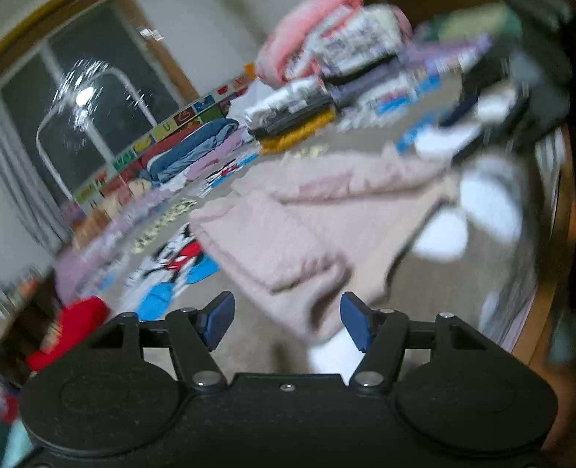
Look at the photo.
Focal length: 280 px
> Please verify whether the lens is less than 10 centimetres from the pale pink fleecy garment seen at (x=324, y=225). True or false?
False.
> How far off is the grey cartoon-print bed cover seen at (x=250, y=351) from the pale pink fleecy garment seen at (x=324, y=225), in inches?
It comes to 5.4 inches.
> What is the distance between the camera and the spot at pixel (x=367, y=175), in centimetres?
Close to 27.5 centimetres.
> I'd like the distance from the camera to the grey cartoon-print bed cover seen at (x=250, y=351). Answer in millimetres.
It's roughly 196 millimetres from the lens.
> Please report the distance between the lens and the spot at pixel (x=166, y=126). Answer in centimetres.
Maybe 160.7 centimetres.
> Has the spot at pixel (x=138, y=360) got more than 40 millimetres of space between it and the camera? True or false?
True.
